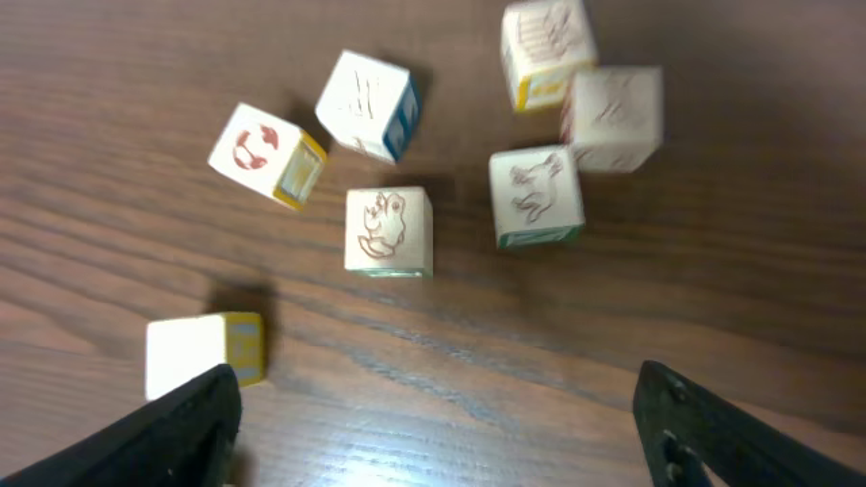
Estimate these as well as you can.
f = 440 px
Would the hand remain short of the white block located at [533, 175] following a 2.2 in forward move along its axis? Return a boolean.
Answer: true
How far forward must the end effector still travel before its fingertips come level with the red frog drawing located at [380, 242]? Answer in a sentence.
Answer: Ignoring sideways offset, the red frog drawing located at [380, 242] is ahead of the fingertips along the approach axis by 0.075 m.
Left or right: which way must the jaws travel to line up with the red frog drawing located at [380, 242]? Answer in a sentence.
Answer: For alignment with the red frog drawing located at [380, 242], the direction of travel is left.
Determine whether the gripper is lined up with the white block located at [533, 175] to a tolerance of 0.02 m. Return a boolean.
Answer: false
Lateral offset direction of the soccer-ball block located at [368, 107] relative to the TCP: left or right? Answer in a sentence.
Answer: The soccer-ball block located at [368, 107] is positioned to the gripper's left.
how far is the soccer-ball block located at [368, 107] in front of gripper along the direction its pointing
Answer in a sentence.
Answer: To be level with the soccer-ball block located at [368, 107], the gripper must still advance 0.106 m.
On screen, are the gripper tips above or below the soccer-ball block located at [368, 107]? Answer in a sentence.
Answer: In the frame, the gripper tips are below the soccer-ball block located at [368, 107].
